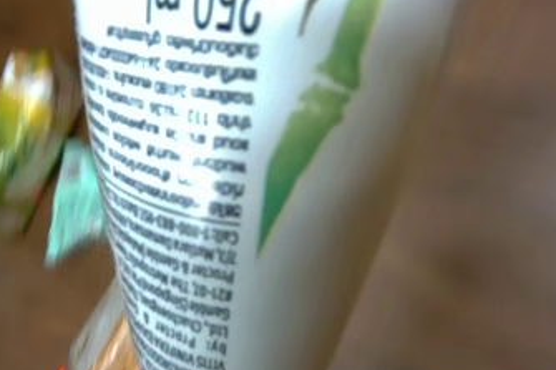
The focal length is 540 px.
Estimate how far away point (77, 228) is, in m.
0.374
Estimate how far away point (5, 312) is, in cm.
43.1
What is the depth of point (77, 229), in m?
0.373
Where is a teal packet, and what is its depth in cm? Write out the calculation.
Location: (78, 224)
Opposite edges: (74, 249), (88, 147)
Size in pixels = √((88 - 74)² + (249 - 147)²) = 103 px
True size ≈ 7.3 cm
Distance from the camera = focal length · true size / size in pixels = 540 · 7.3 / 103 = 38.3 cm
